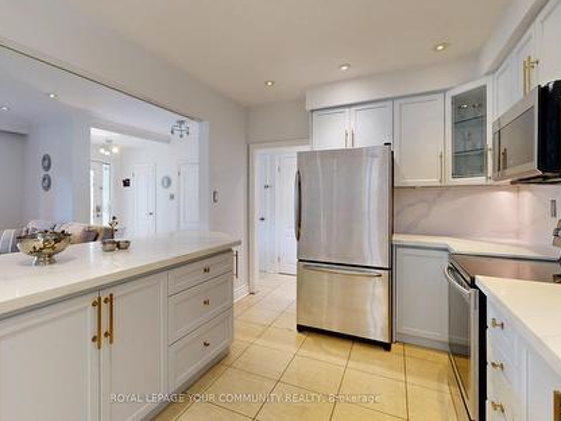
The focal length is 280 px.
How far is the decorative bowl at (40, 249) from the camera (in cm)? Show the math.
Opposite edges: (17, 244), (70, 244)
Real size ≈ 27.5 cm
Size in pixels = 70 − 17 = 53 px
Depth = focal length × real size / size in pixels = 280 × 27.5 / 53 = 145.3 cm
